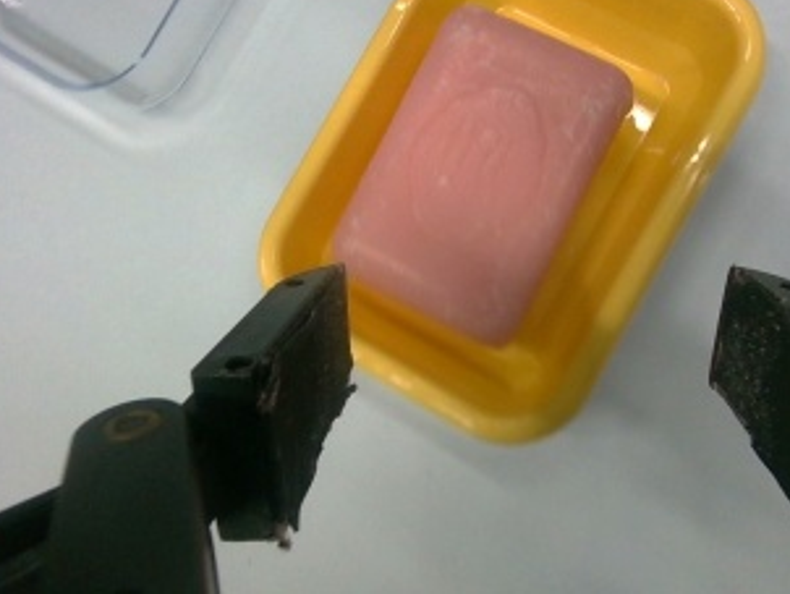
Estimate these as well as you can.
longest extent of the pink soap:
7.4 cm.
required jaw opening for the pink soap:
5.0 cm.
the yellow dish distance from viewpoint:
15.2 cm.
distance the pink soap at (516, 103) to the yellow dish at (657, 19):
5.0 cm.
